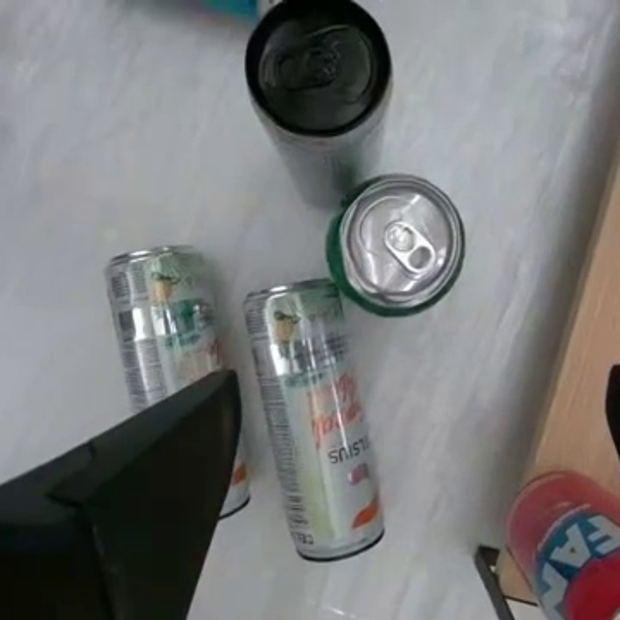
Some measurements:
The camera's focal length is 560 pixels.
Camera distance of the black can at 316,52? The depth is 20.7 cm.
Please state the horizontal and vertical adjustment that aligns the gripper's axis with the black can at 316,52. Shift 3.1 cm left and 7.3 cm up.
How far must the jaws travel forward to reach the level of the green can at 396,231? About 14.0 cm.
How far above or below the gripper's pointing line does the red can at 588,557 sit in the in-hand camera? Nudge it 12.0 cm down.
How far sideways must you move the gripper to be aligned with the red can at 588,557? Something like 7.9 cm right.
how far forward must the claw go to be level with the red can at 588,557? 8.4 cm more.
